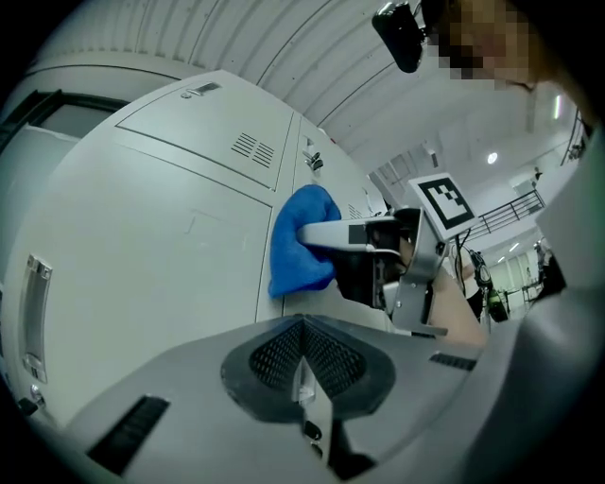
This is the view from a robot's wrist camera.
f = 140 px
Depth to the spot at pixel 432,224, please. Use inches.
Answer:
3.7 inches
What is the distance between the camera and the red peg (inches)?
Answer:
I can't see the red peg here.
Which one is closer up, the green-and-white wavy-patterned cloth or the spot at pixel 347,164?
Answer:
I can't find the green-and-white wavy-patterned cloth in this picture.
